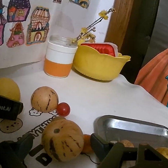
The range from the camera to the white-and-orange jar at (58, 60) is 34.9 centimeters.
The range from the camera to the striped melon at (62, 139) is 12.8 centimeters.
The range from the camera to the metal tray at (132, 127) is 24.8 centimeters.
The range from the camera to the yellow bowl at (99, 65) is 38.9 centimeters.
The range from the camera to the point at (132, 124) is 24.9 centimeters.
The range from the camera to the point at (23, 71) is 32.6 centimeters.
